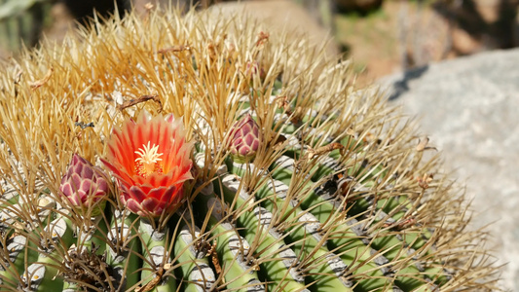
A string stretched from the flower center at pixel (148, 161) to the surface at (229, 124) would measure 0.07 m.
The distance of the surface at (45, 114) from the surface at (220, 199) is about 0.13 m.
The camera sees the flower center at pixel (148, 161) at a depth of 0.46 m.
